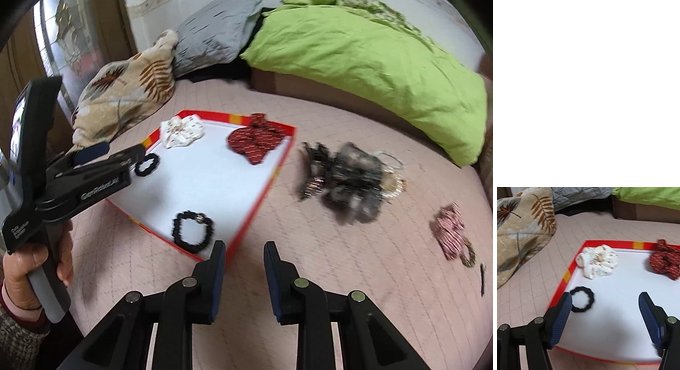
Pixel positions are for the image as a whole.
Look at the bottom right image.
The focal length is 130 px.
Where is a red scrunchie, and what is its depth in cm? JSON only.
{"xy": [667, 262], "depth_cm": 25.6}
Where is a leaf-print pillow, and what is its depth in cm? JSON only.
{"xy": [512, 238], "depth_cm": 28.7}
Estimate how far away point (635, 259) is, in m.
0.301
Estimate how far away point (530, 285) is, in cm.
27.3
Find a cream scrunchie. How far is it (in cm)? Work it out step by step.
Position in the image: (598, 263)
Endpoints: (578, 265), (617, 256)
Apparent span = sqrt((617 - 578)**2 + (265 - 256)**2) = 40 px
True span ~ 8.9 cm
Distance = focal length * true span / apparent span = 130 * 8.9 / 40 = 28.9 cm
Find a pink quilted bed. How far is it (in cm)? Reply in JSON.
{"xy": [527, 295], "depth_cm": 25.0}
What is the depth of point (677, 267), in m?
0.240
